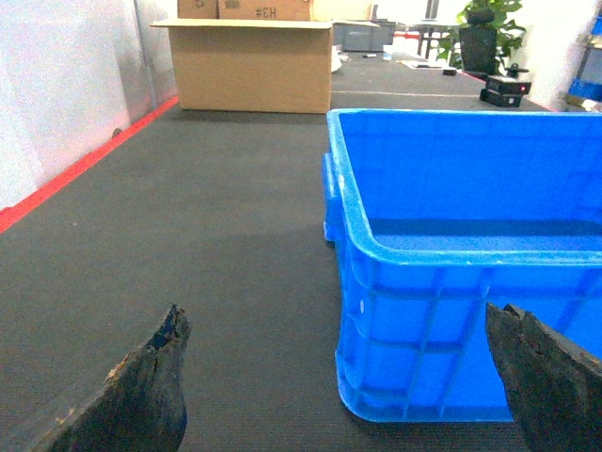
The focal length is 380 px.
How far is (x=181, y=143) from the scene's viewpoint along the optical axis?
34.99 inches

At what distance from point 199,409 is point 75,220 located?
410 millimetres

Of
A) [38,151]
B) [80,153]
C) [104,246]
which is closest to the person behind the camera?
[104,246]

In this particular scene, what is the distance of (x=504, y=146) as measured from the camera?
0.498m

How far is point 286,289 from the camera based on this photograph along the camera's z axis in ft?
1.433

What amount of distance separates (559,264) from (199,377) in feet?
0.943

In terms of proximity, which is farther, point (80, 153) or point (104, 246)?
point (80, 153)

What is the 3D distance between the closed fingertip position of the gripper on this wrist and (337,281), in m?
0.354

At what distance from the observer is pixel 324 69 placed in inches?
41.89

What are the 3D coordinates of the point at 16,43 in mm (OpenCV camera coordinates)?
(-491, -320, 636)

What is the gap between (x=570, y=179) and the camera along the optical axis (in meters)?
0.522

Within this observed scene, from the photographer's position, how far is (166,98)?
1251mm

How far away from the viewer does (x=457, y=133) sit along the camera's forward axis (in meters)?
0.488

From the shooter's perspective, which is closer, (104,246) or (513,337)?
(513,337)

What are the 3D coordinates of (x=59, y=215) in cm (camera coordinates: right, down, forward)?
(-39.0, -3.0, 59.0)

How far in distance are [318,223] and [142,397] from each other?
492 millimetres

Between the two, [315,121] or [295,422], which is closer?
[295,422]

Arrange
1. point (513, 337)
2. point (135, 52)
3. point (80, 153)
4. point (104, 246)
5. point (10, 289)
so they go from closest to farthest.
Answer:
point (513, 337), point (10, 289), point (104, 246), point (80, 153), point (135, 52)

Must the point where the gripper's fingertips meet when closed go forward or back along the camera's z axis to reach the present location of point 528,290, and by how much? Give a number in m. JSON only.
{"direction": "forward", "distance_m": 0.121}

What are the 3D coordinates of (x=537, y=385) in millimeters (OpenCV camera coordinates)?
(51, 34, 85)

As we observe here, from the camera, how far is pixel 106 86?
90.7 centimetres

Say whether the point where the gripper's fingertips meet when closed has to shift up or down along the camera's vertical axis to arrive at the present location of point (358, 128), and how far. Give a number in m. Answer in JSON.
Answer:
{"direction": "up", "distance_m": 0.159}

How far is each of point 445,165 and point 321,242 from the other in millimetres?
197

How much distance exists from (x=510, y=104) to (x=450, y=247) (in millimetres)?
1015

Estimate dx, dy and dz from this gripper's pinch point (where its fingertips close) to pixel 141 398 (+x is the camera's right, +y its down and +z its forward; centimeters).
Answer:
(-4.3, 1.1, -2.3)

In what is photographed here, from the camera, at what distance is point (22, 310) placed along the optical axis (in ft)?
1.319

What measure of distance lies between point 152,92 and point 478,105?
1052 mm
